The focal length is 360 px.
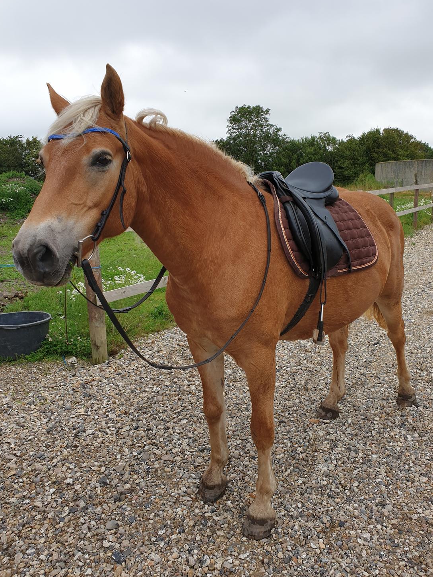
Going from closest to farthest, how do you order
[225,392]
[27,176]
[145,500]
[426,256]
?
[145,500], [225,392], [426,256], [27,176]

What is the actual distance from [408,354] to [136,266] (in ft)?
17.4

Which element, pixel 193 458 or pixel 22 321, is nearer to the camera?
pixel 193 458

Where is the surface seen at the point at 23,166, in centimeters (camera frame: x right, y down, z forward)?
(-1416, -895, 2647)

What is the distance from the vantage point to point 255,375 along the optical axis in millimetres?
2232

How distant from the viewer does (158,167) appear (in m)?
1.89

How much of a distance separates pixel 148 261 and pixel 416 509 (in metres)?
6.71

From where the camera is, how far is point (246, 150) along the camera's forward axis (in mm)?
32276

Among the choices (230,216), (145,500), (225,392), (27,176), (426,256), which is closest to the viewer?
(230,216)

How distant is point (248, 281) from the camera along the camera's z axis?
2.08m

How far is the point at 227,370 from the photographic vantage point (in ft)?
15.0

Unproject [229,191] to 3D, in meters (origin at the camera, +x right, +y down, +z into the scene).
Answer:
(0.08, -0.59, 2.17)

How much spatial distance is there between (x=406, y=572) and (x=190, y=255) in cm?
219

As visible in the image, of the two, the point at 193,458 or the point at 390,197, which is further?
the point at 390,197

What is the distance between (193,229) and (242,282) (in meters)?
0.41

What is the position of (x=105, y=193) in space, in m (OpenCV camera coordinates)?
(-0.51, -0.44, 1.66)

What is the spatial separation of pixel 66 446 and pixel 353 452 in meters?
2.47

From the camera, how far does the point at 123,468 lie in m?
2.98

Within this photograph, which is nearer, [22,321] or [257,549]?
[257,549]

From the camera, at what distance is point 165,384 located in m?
4.24

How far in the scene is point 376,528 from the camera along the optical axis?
2402mm

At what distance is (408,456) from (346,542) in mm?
1085

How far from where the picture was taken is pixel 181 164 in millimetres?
1967
